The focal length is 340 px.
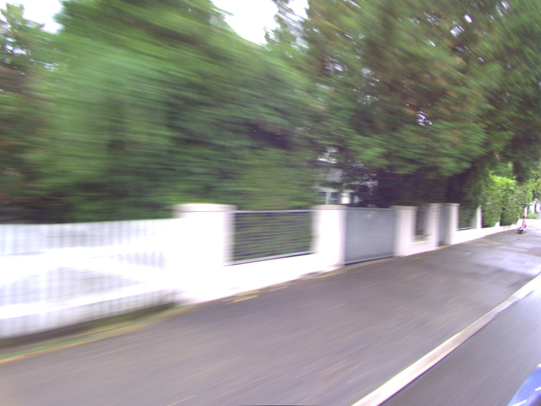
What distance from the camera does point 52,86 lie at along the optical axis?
3217 mm

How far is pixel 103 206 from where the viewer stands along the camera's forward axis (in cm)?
701

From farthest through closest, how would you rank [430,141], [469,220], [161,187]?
[469,220] > [430,141] > [161,187]

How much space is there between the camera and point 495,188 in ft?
40.1

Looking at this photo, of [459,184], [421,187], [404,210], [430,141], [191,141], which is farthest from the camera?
[459,184]

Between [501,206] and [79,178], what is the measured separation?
1421 cm

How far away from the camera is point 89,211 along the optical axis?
732cm

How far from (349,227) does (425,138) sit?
6.96ft

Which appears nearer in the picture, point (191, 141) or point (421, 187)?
point (191, 141)

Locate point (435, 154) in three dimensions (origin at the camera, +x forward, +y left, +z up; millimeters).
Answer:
(5970, -2974, 847)

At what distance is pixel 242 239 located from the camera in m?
5.11

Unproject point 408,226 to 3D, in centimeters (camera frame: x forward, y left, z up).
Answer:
(803, -333, -55)

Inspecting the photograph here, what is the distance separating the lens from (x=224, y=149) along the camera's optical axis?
16.1ft

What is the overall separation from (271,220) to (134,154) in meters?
2.24

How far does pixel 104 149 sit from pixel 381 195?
6567mm

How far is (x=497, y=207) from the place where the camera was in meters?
12.6

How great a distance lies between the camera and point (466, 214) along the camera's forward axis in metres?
11.1

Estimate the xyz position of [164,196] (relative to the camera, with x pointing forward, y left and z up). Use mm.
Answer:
(4433, 1391, 84)

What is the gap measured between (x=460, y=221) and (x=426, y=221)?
8.38 ft

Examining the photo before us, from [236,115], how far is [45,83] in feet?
7.00

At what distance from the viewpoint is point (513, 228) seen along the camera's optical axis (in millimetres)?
14943

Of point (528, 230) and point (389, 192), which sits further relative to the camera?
point (528, 230)

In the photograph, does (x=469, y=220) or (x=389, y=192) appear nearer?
(x=389, y=192)
